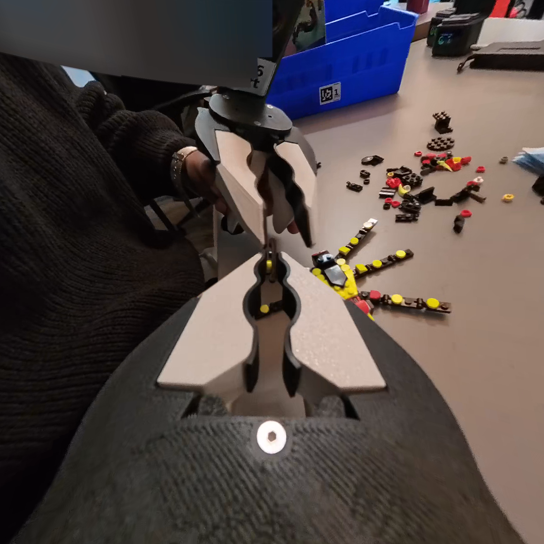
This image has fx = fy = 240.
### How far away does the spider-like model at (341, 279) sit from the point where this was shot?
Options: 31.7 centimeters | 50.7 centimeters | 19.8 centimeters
19.8 centimeters

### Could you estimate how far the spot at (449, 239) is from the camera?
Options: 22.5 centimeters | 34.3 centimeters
22.5 centimeters

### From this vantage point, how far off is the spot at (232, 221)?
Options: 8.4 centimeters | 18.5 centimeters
18.5 centimeters

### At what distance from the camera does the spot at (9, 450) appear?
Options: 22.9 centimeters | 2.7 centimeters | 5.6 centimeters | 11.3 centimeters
11.3 centimeters

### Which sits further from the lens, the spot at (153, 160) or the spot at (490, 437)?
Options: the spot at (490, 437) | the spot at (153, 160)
the spot at (153, 160)

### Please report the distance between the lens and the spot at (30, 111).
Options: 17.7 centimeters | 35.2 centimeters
17.7 centimeters

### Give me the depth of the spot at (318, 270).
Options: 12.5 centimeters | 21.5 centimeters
21.5 centimeters

